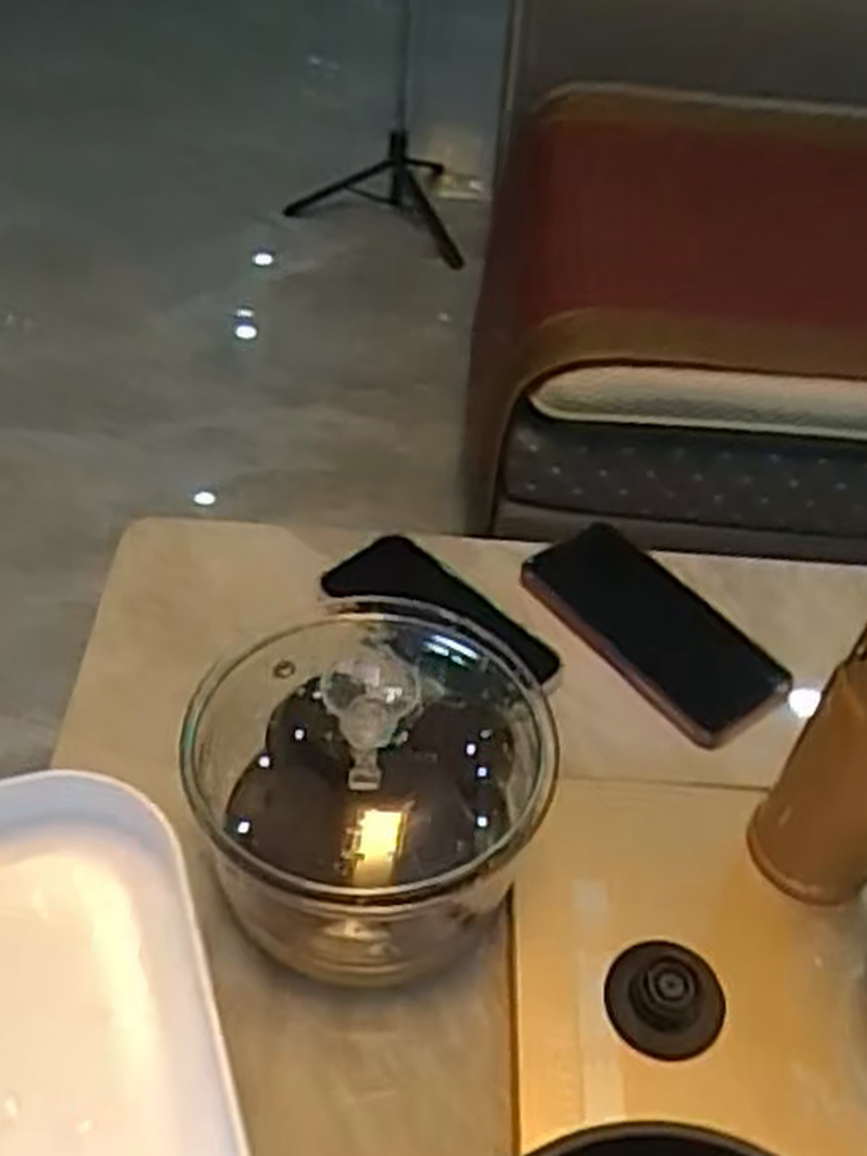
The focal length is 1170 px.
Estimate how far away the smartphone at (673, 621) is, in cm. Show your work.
Opposite edges: (551, 544), (755, 721)
Physical size parallel to the image plane ~ 15.9 cm
Apparent size = sqrt((755 - 551)**2 + (721 - 544)**2) = 270 px
Depth = focal length * physical size / apparent size = 1170 * 15.9 / 270 = 68.9 cm
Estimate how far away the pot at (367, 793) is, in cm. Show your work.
Opposite edges: (367, 600), (367, 985)
Physical size parallel to the image plane ~ 17.8 cm
Apparent size = 985 - 600 = 385 px
Depth = focal length * physical size / apparent size = 1170 * 17.8 / 385 = 54.1 cm
